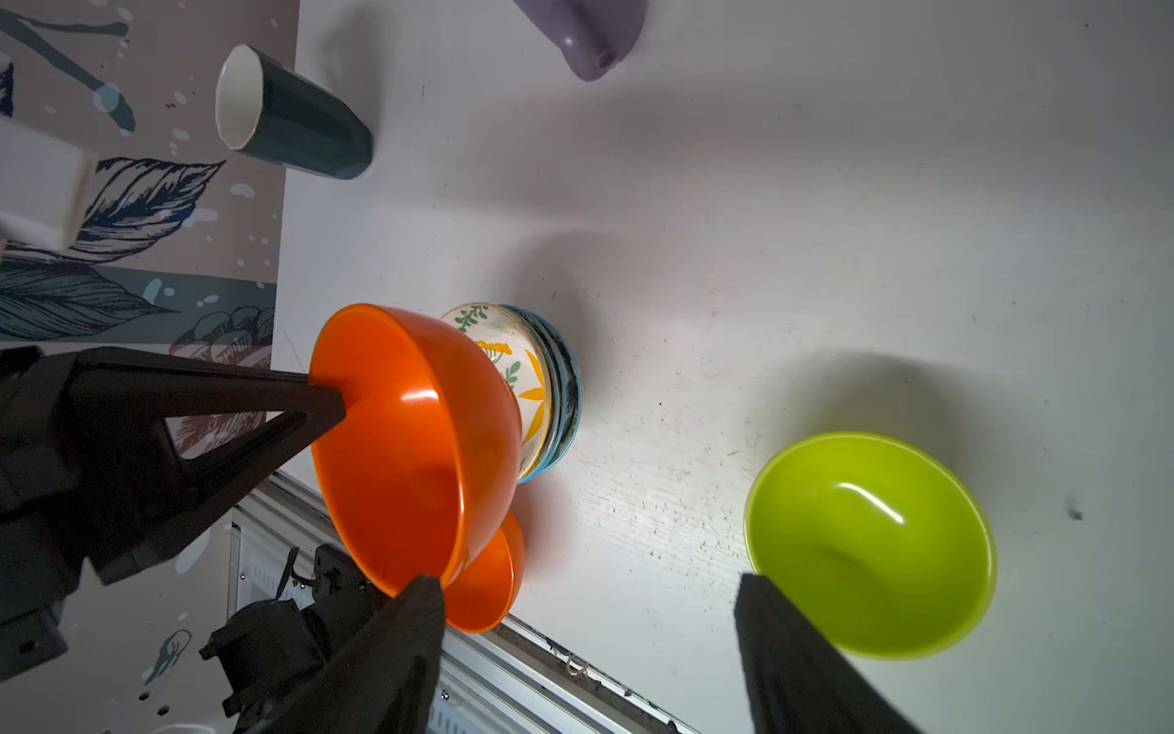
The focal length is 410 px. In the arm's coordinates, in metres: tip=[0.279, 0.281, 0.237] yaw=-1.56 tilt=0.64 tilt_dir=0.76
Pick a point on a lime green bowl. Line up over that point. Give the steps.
Lime green bowl: at (870, 539)
Where the gripper would land: (729, 438)
Gap right in the picture ≈ 0.083 m
Gap up in the picture ≈ -0.048 m
Picture right, in the arm's axes = (cos(yaw), sin(yaw)) = (cos(-1.56), sin(-1.56)) = (0.011, -1.000)
Picture up, in the arm's axes = (-sin(yaw), cos(yaw)) = (1.000, 0.011)
Move = gap right × picture right + gap up × picture up = 0.083 × (0.011, -1.000) + (-0.048) × (1.000, 0.011) = (-0.047, -0.084) m
Goal = tip + move = (0.279, 0.281) + (-0.047, -0.084) = (0.232, 0.197) m
Distance to move = √((-0.047)² + (-0.084)²) = 0.096 m
Lined up to begin with (within 0.02 m)? 0.096 ≥ 0.02, so no
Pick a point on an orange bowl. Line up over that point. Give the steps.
Orange bowl: at (417, 462)
Where the gripper would land: (729, 438)
Gap right in the picture ≈ -0.126 m
Gap up in the picture ≈ 0.002 m
Picture right, in the arm's axes = (cos(yaw), sin(yaw)) = (cos(-1.56), sin(-1.56)) = (0.011, -1.000)
Picture up, in the arm's axes = (-sin(yaw), cos(yaw)) = (1.000, 0.011)
Move = gap right × picture right + gap up × picture up = -0.126 × (0.011, -1.000) + 0.002 × (1.000, 0.011) = (0.001, 0.126) m
Goal = tip + move = (0.279, 0.281) + (0.001, 0.126) = (0.280, 0.407) m
Distance to move = √(0.001² + 0.126²) = 0.126 m
Lined up to begin with (within 0.02 m)? 0.126 ≥ 0.02, so no
